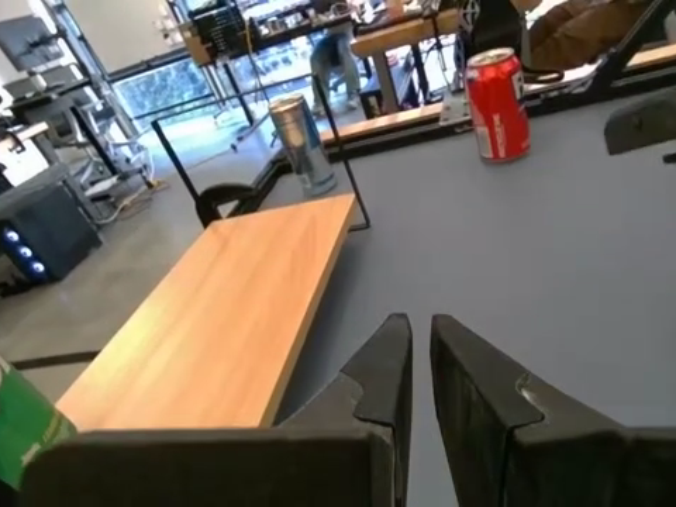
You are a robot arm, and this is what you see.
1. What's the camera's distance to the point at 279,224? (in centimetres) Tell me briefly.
It's roughly 51.7 centimeters from the lens.
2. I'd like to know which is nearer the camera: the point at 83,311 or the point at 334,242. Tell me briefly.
The point at 334,242 is nearer the lens.
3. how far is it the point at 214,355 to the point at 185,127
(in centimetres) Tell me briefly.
Looks like 434.0 centimeters.
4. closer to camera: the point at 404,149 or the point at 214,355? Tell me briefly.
That would be the point at 214,355.
